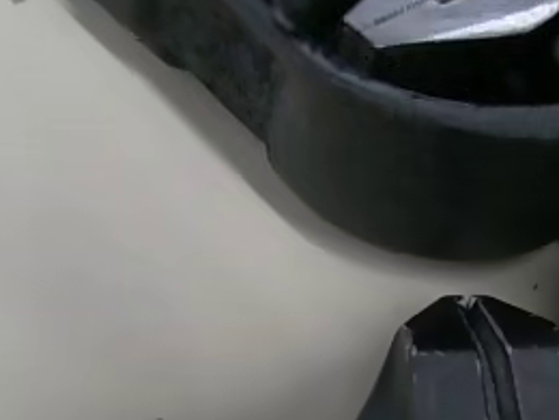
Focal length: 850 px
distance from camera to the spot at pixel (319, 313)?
approx. 4.0 inches
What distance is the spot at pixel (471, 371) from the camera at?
approx. 3.1 inches
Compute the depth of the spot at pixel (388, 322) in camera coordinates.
approx. 4.0 inches
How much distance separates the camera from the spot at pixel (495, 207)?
approx. 3.8 inches
